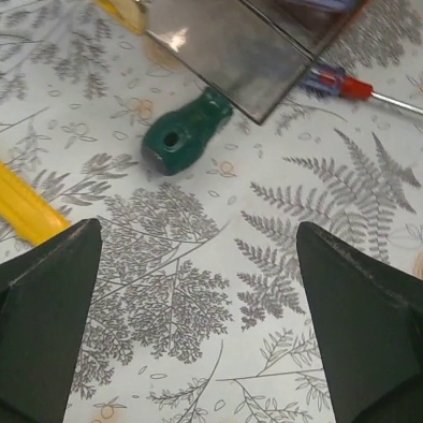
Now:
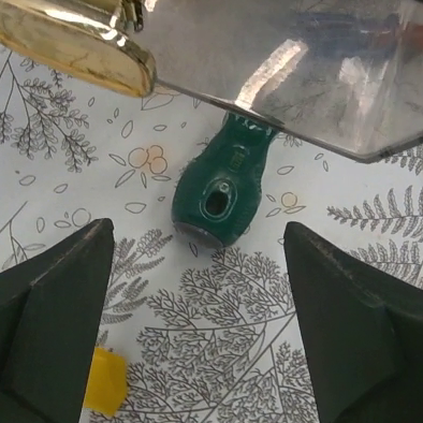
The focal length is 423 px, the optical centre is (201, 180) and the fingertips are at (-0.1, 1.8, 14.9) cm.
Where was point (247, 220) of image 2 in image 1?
[189, 163]
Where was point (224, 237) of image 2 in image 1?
[170, 167]
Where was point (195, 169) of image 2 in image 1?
[167, 117]
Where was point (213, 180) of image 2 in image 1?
[174, 125]
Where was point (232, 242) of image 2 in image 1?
[175, 173]
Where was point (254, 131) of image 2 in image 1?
[214, 107]
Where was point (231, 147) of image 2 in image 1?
[195, 111]
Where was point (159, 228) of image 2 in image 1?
[131, 154]
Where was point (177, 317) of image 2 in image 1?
[121, 216]
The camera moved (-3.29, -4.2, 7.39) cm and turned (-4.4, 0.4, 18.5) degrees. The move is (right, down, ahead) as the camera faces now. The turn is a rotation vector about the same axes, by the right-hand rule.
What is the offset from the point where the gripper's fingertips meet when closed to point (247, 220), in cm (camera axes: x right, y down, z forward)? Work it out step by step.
Same point in image 1: (189, 163)
Lens distortion: small
Without the rotation = (189, 163) rotated by (4.4, -0.4, -18.5) degrees = (176, 136)
Disparity in y = 136 - 220 = -84 px
Pixels from centre = 136 - 180 = -44 px
Depth = (focal length * move down - pixels from centre * move ahead) / disparity = (423 * (-4.2) - (-44) * 7.39) / (-84) = (-1776.6 - (-325.16)) / (-84) = -1451.44 / (-84) = 17.3 cm
Right of the camera = (x - centre x) * depth / focal length = (247 - 201) * 17.3 / 423 = 1.9 cm
Down from the camera = (y - centre y) * depth / focal length = (220 - 180) * 17.3 / 423 = 1.6 cm
Offset = (right, down, depth) - fingertips = (1.9, 1.6, 17.3) - (-0.1, 1.8, 14.9) = (2.0, -0.2, 2.4) cm
Would the fingertips close on that exact spot? no
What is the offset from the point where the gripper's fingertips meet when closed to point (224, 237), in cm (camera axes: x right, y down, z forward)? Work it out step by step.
Same point in image 1: (170, 167)
Lens distortion: small
Without the rotation = (170, 167) rotated by (4.4, -0.4, -18.5) degrees = (159, 146)
Disparity in y = 146 - 237 = -91 px
Pixels from centre = 146 - 180 = -34 px
Depth = (focal length * move down - pixels from centre * move ahead) / disparity = (423 * (-4.2) - (-34) * 7.39) / (-91) = (-1776.6 - (-251.26)) / (-91) = -1525.34 / (-91) = 16.8 cm
Right of the camera = (x - centre x) * depth / focal length = (224 - 201) * 16.8 / 423 = 0.9 cm
Down from the camera = (y - centre y) * depth / focal length = (237 - 180) * 16.8 / 423 = 2.3 cm
Offset = (right, down, depth) - fingertips = (0.9, 2.3, 16.8) - (-0.1, 1.8, 14.9) = (1.0, 0.5, 1.9) cm
Would the fingertips close on that exact spot? maybe
